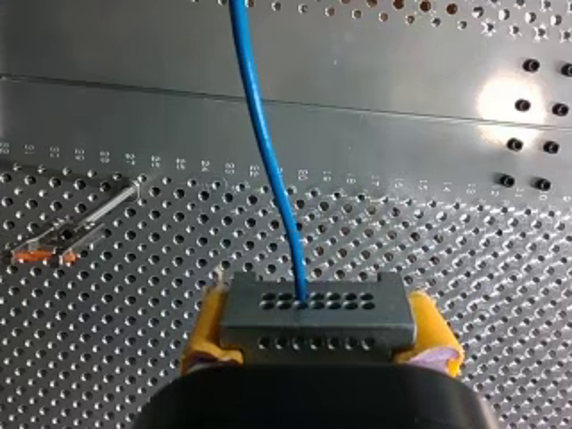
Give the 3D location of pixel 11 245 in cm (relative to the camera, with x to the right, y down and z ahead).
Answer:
(-23.1, 2.7, 46.7)

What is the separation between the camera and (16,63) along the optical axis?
42.4 cm

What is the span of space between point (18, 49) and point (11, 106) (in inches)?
1.74

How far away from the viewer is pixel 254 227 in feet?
1.492

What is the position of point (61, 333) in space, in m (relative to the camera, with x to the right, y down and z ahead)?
(-0.201, 0.107, 0.491)

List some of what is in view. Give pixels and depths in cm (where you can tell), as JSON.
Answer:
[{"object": "blue cable", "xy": [260, 134]}, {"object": "connector", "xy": [319, 310]}, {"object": "perforated table", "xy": [508, 295], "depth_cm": 46.5}]

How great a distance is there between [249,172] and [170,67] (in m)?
0.100

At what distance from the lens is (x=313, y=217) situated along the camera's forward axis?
0.455 m

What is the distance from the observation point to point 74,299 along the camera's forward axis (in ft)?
1.569

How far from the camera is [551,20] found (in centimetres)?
40.2

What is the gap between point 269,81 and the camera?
42.1 cm

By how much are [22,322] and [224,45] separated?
0.299m

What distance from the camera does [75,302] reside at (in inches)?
18.85

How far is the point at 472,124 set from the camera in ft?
1.395

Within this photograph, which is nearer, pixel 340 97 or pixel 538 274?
pixel 340 97

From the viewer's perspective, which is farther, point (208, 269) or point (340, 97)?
point (208, 269)

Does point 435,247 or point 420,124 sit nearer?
point 420,124

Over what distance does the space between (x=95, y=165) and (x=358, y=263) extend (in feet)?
0.760
